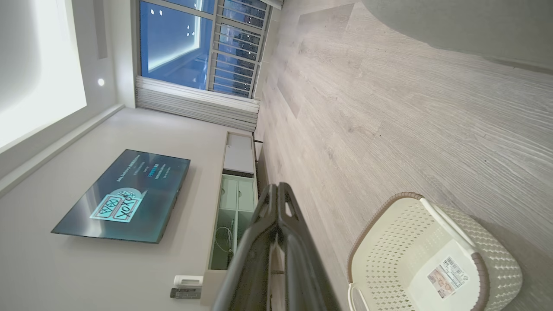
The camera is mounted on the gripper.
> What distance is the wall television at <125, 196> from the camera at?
Roughly 1.93 m
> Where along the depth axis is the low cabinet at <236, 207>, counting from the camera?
Roughly 1.78 m
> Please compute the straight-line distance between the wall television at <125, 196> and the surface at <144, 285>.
Roughly 0.86 m
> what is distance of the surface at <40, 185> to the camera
Roughly 1.92 m
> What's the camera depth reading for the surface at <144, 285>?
Roughly 1.42 m
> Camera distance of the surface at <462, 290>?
Roughly 0.42 m
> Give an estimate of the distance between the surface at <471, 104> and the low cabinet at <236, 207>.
Roughly 1.61 m
